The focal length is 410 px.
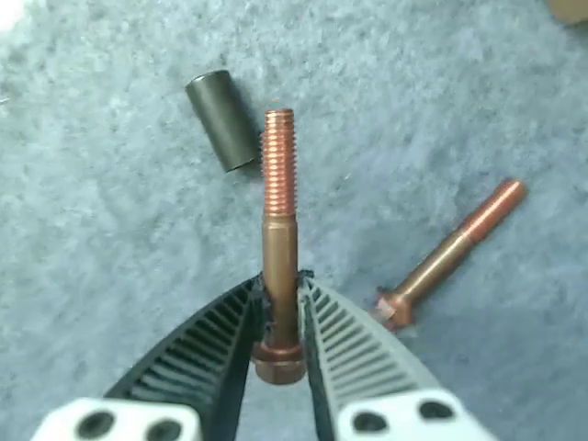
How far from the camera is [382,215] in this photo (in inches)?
6.39

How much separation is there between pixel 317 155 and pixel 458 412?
0.108m

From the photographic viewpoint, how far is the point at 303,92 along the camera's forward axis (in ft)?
0.511

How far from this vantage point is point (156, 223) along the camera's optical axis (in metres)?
0.174

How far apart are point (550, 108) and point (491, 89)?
2.2 cm

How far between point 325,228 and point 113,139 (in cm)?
9.3

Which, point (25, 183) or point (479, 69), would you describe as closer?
point (479, 69)

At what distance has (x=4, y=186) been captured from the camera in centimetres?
17.9

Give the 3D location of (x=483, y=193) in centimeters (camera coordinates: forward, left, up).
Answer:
(15.6, -7.1, 1.0)

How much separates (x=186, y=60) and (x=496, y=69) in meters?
0.113

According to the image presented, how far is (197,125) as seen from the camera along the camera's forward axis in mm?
163

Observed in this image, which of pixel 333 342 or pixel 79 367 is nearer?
pixel 333 342

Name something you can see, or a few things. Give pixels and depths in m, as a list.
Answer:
- copper bolt (279,229): 0.109 m
- loose black sleeve (221,118): 0.147 m

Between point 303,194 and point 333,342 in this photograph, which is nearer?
point 333,342

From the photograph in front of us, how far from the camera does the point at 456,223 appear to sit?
0.525 feet

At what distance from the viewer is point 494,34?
0.144 metres

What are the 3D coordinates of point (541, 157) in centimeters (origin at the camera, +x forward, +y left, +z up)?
(15.1, -9.0, 2.3)

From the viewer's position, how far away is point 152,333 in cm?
18.6
